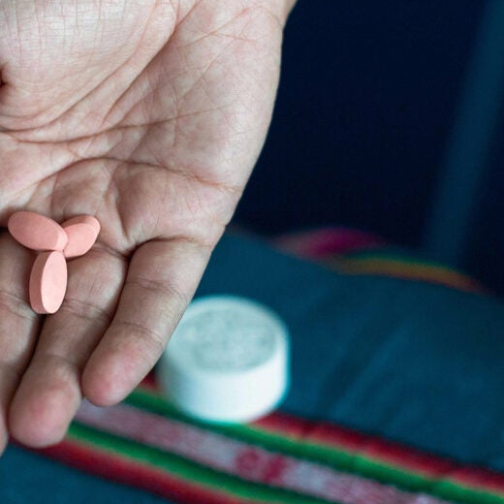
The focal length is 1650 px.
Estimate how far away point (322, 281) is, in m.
0.710
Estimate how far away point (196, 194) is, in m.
0.614
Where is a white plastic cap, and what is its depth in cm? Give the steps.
Location: (226, 361)
Edges: (173, 402), (277, 318)
Size in the image = √((277 - 173)² + (402 - 318)²) = 134 px
Actual size ≈ 5.2 cm
Depth = focal length · actual size / size in the image = 1650 · 5.2 / 134 = 64.0 cm
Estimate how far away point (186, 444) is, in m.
0.634
